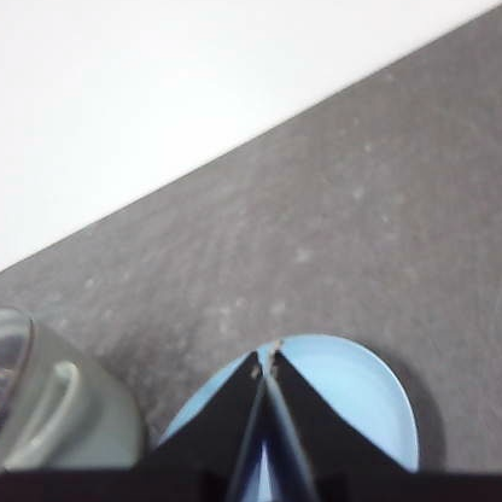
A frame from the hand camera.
Swinging the camera to the right, is the blue plate at pixel (350,377) lost from view earlier or later than the middle of the current shot?
A) later
B) earlier
A) later
Would the horizontal pixel coordinate of the centre be smaller than that of the blue plate at pixel (350,377)?
A) yes
B) no
A) yes
